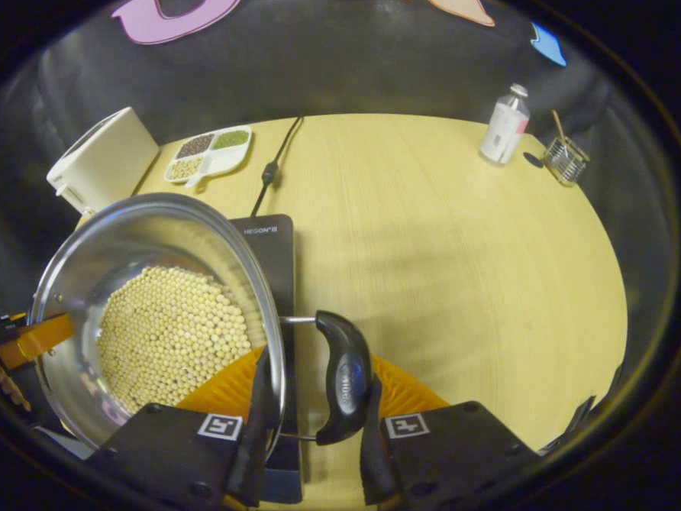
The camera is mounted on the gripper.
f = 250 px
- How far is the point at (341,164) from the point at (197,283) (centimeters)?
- 26 centimeters or so.
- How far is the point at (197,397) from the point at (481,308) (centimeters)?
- 26 centimeters or so.
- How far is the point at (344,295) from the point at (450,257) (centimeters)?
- 13 centimeters or so.
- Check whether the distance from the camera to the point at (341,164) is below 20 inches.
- Yes.
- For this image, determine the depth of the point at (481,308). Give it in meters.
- The camera is 0.23 meters from the point at (481,308).
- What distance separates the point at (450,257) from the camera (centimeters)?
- It's 25 centimeters away.
